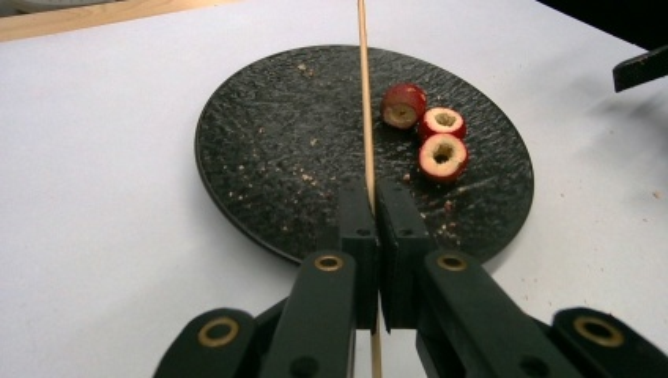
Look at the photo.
the depth at the red fruit @ (x=404, y=98)? Report lengths in centimeters.
Depth: 22.4 cm.
Jaw opening for the red fruit @ (x=404, y=98)? Report lengths in centimeters.
I'd estimate 2.9 cm.
